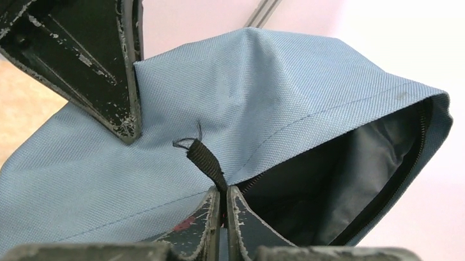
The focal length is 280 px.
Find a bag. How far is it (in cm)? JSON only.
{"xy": [324, 130], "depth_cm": 13.8}
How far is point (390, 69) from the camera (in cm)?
55.2
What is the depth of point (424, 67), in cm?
51.3
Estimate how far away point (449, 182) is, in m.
0.482
